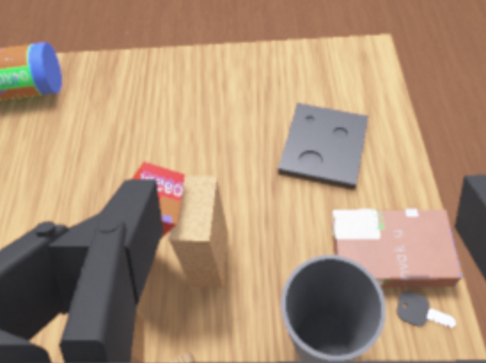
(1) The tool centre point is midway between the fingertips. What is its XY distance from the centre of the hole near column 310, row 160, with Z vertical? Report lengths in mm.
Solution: 213 millimeters
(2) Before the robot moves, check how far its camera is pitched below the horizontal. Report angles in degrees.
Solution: 60 deg
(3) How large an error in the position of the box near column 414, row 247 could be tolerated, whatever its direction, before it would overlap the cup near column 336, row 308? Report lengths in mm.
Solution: 21 millimeters
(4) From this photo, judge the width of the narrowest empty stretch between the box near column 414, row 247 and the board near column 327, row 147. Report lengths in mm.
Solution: 35 millimeters
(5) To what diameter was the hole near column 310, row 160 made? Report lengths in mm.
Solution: 26 millimeters
